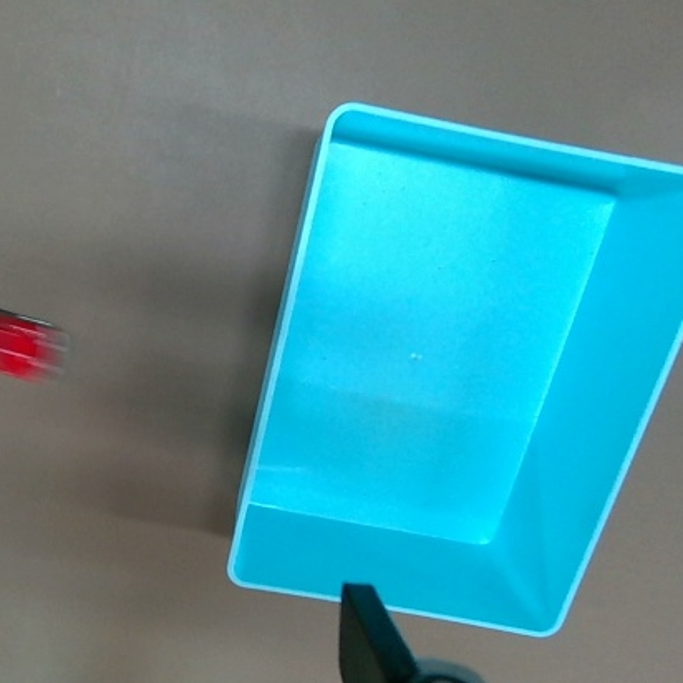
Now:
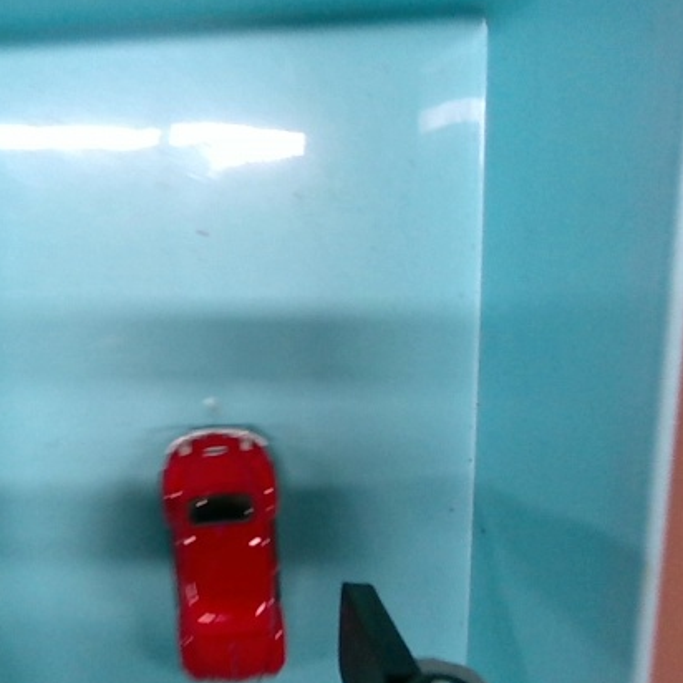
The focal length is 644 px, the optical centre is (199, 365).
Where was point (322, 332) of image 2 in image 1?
[490, 329]
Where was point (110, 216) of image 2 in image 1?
[398, 245]
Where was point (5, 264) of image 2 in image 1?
[334, 258]
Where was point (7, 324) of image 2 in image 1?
[324, 289]
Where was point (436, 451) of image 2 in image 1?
[530, 405]
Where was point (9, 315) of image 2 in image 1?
[327, 285]
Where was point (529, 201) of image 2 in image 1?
[622, 290]
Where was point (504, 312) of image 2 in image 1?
[591, 340]
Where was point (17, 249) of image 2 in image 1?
[342, 251]
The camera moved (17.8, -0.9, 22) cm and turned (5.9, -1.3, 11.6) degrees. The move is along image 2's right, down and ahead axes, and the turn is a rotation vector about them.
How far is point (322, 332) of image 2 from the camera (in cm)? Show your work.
In image 1: (490, 329)
Lens distortion: small
Without the rotation = (490, 329) rotated by (-5.9, 1.3, -11.6) degrees = (500, 335)
Disparity in x = 500 - 322 = 178 px
Pixels from centre = 500 - 199 = 301 px
Depth = (focal length * move right - pixels from centre * move ahead) / disparity = (644 * 17.8 - 301 * 22) / 178 = (11463.2 - 6622) / 178 = 4841.2 / 178 = 27.2 cm
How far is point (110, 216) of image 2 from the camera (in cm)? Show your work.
In image 1: (398, 245)
Lens distortion: small
Without the rotation = (398, 245) rotated by (-5.9, 1.3, -11.6) degrees = (389, 273)
Disparity in x = 389 - 110 = 279 px
Pixels from centre = 389 - 199 = 190 px
Depth = (focal length * move right - pixels from centre * move ahead) / disparity = (644 * 17.8 - 190 * 22) / 279 = (11463.2 - 4180) / 279 = 7283.2 / 279 = 26.1 cm
